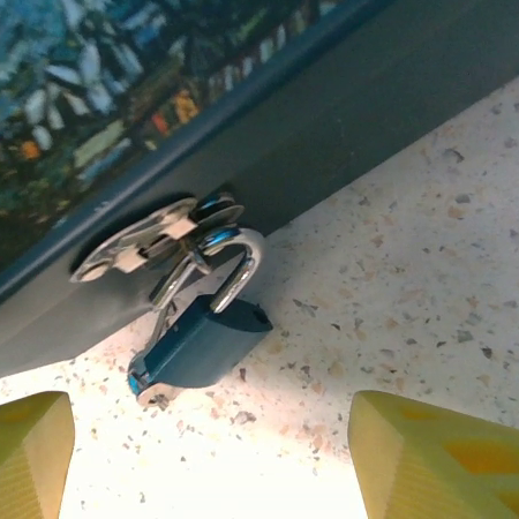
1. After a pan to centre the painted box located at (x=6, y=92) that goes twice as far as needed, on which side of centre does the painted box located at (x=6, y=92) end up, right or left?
right
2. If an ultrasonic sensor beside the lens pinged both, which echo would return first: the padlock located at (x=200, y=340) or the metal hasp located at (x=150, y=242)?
the metal hasp
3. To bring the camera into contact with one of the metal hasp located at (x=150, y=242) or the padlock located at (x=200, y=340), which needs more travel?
the padlock
